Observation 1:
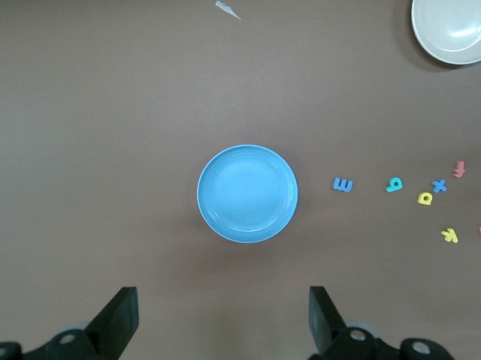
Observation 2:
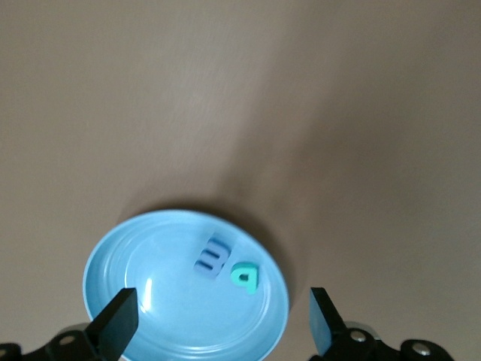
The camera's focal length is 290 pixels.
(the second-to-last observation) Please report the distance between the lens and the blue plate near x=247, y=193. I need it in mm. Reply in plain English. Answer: Approximately 588 mm.
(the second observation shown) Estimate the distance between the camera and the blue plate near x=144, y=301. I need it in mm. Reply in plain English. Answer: Roughly 296 mm from the viewpoint.
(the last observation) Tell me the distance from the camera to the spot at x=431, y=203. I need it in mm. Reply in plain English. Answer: 251 mm.
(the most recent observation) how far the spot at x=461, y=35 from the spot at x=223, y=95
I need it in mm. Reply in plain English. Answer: Roughly 181 mm in a straight line.
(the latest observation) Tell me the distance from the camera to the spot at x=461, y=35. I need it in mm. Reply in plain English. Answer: Approximately 212 mm.
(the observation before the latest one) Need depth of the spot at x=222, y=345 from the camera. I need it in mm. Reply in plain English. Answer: I'd estimate 644 mm.
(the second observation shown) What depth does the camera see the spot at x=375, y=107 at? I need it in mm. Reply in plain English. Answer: 230 mm.
